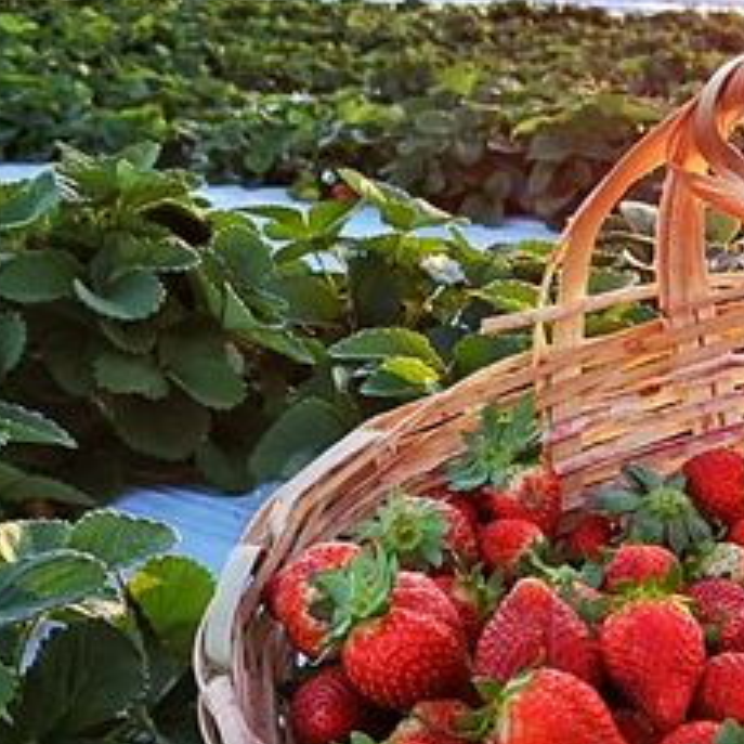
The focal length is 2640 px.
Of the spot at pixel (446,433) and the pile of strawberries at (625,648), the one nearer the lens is the pile of strawberries at (625,648).
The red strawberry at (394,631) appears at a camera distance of 79.2 cm.
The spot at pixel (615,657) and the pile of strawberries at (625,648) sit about 0.5 cm from each other.
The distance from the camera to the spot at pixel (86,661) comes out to 80.6 cm.
